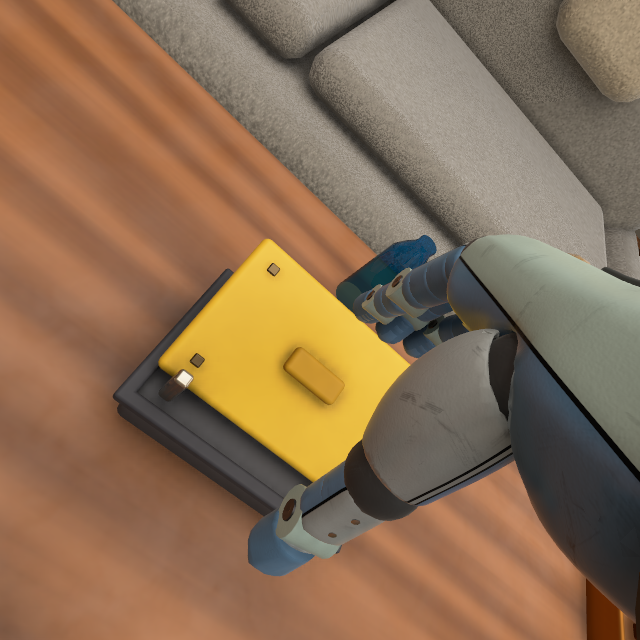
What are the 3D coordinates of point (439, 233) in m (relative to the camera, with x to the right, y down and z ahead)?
(0.325, -0.235, 1.130)

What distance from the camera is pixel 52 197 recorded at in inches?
9.93

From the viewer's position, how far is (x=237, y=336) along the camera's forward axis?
0.731 feet

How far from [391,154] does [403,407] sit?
1.054 m

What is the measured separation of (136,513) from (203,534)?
0.125 feet

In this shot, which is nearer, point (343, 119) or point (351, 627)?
point (351, 627)

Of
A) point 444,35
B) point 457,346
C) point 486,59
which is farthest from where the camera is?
point 486,59

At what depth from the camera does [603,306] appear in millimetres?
62

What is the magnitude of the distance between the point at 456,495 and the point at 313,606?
0.157m

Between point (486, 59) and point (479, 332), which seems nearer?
point (479, 332)

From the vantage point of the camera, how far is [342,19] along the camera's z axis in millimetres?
1093

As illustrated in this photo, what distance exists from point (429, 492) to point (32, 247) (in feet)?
0.824

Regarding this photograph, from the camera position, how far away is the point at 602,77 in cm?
135.7

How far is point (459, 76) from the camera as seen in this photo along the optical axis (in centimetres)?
134.2

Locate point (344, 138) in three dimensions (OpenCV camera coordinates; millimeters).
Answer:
(62, -457, 1045)

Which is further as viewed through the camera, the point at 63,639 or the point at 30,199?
the point at 30,199

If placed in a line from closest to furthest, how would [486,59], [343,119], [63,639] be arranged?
[63,639], [343,119], [486,59]

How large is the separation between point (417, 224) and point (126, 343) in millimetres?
955

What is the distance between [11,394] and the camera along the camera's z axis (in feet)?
0.670

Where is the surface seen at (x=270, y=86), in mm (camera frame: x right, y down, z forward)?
(-114, -537, 954)

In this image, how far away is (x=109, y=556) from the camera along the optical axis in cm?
20.1

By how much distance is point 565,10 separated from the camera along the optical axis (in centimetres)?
129.8

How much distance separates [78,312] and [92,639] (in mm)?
160
